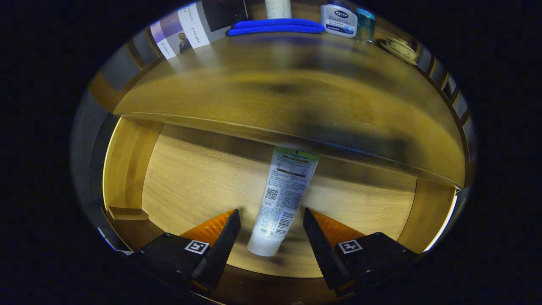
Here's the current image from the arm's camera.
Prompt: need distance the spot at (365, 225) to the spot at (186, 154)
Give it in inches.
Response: 11.4

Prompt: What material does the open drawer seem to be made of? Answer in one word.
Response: Wood

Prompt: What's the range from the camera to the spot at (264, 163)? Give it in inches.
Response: 6.8

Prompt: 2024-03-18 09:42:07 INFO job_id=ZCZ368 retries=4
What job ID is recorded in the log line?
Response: The job ID is ZCZ368.

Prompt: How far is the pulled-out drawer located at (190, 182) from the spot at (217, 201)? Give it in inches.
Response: 2.1

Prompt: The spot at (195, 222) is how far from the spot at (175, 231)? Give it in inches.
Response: 2.3

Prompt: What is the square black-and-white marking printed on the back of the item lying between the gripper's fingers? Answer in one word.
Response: Barcode

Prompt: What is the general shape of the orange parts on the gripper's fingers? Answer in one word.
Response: Triangular

